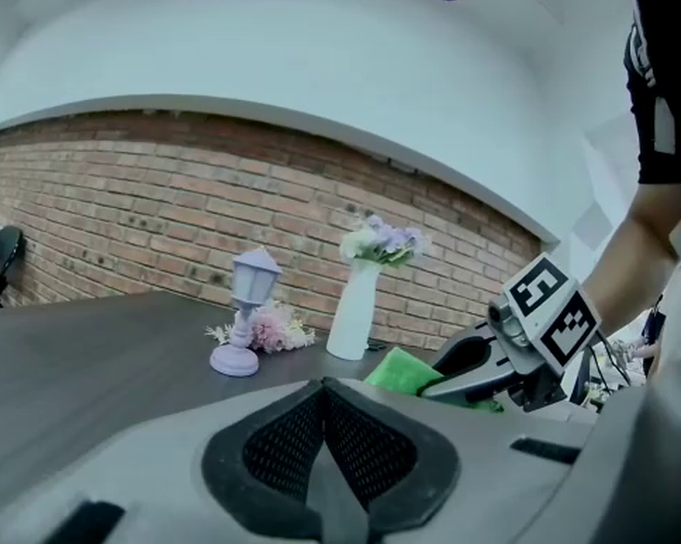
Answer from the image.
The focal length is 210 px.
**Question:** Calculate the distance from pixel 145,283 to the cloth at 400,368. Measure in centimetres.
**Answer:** 82.5cm

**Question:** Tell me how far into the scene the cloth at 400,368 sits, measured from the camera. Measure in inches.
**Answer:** 8.4in

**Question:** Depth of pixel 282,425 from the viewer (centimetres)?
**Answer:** 6.5cm

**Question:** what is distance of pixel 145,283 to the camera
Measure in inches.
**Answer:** 22.3in

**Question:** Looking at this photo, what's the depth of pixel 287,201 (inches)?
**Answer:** 27.3in

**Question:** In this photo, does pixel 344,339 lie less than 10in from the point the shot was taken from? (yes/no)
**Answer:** no

